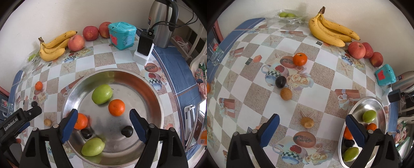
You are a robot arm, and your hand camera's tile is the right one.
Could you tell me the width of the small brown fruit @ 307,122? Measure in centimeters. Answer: approx. 2.8 cm
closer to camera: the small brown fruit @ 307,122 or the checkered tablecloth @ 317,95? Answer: the small brown fruit
